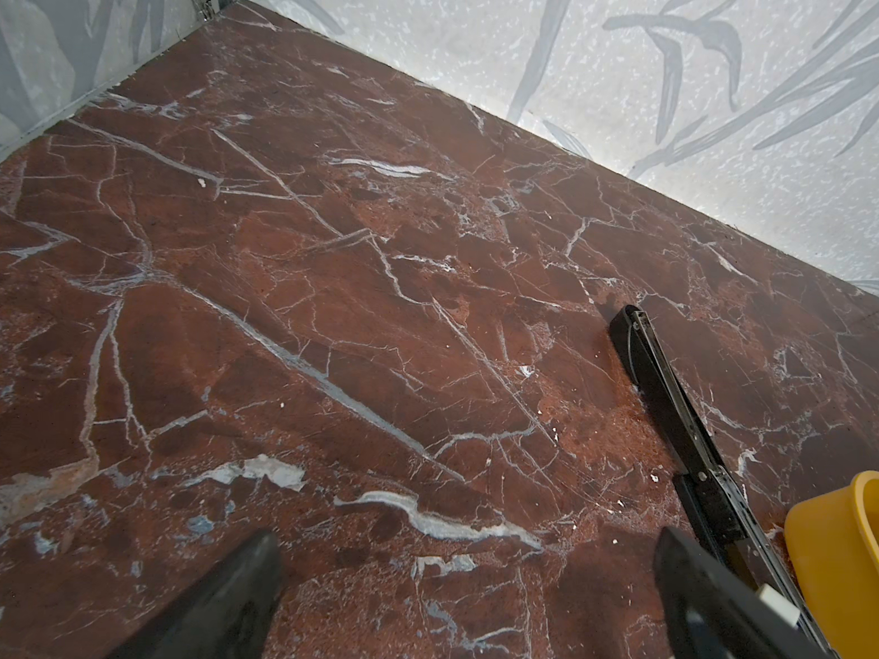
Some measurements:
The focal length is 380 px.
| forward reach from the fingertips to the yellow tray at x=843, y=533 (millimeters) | 112 |
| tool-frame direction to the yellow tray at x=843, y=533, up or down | down |
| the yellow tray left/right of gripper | right |
